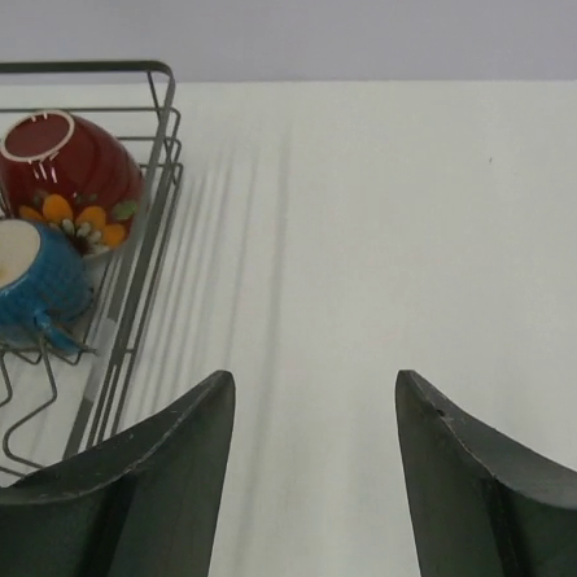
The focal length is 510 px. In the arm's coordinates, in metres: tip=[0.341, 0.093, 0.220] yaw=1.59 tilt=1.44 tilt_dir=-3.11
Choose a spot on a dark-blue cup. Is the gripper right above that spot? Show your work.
Dark-blue cup: pixel (17, 282)
Spot straight below the gripper: (339, 519)
Error right in the picture ≈ -0.202 m
Error up in the picture ≈ 0.127 m
Picture right, in the arm's axes = (cos(yaw), sin(yaw)) = (cos(1.59), sin(1.59)) = (-0.019, 1.000)
Picture up, in the arm's axes = (-sin(yaw), cos(yaw)) = (-1.000, -0.019)
Move = error right × picture right + error up × picture up = -0.202 × (-0.019, 1.000) + 0.127 × (-1.000, -0.019) = (-0.123, -0.204) m
Target = tip + move = (0.341, 0.093) + (-0.123, -0.204) = (0.218, -0.111) m
Length of the move = √((-0.123)² + (-0.204)²) = 0.238 m
Lined up (within 0.02 m)? 0.238 ≥ 0.02, so no
